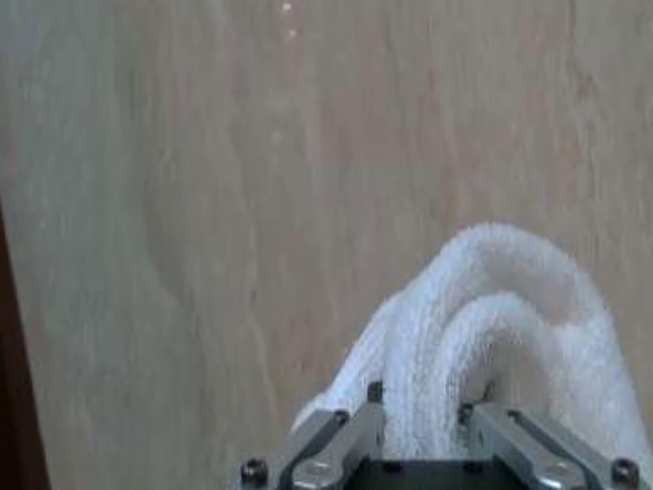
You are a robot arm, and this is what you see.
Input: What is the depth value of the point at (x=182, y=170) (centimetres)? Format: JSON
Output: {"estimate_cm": 32.1}
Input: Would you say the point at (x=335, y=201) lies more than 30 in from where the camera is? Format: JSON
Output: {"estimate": false}
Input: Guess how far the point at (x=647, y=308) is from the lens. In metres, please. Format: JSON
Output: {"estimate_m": 0.312}
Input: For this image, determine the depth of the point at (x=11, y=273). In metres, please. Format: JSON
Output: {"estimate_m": 0.332}
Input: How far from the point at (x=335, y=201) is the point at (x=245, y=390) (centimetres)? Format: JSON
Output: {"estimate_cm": 9.5}
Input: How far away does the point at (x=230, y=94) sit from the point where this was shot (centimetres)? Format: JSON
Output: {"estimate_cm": 31.8}
